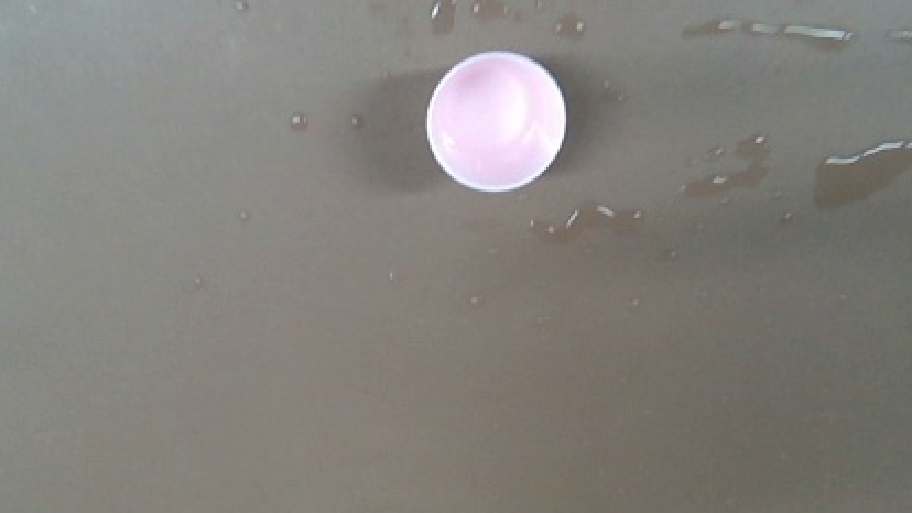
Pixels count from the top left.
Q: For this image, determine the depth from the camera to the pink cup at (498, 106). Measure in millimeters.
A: Roughly 487 millimeters
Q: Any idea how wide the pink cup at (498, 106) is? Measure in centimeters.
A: Roughly 7.7 centimeters
